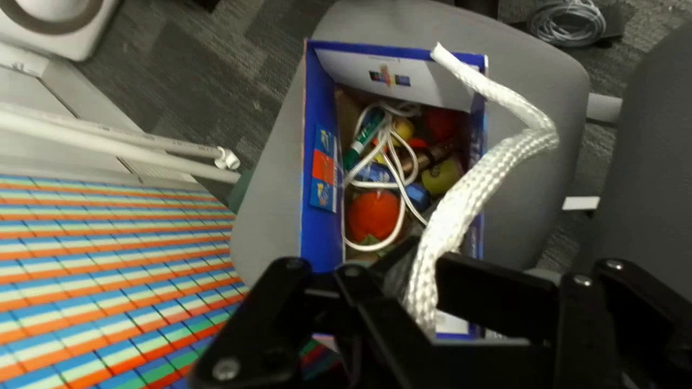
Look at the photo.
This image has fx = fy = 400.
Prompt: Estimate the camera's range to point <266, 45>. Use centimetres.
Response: Estimated at 133.6 cm.

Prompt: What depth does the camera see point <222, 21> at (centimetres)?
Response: Close to 140.5 cm.

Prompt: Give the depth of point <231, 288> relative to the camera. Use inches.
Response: 28.7 in or so.

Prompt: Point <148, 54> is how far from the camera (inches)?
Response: 60.0 in, roughly.

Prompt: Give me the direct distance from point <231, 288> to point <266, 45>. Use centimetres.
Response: Somewhere around 91.5 cm.

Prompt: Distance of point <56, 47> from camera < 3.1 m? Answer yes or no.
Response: yes

